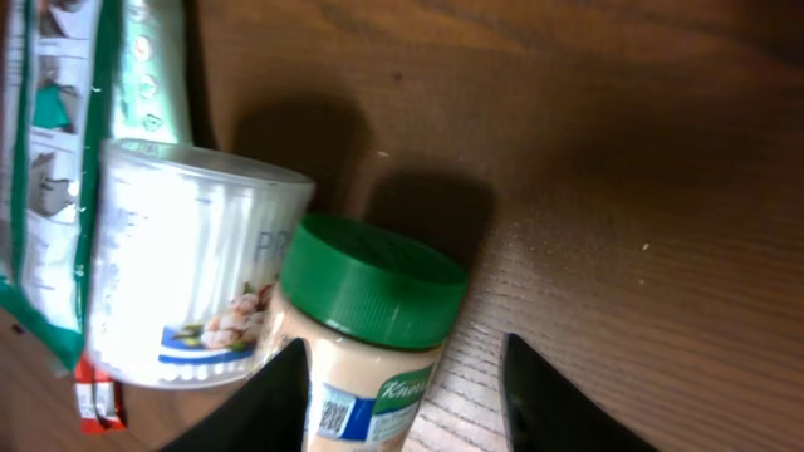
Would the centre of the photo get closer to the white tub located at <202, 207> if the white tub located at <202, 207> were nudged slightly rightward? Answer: yes
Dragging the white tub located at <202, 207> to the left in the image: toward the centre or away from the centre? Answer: away from the centre
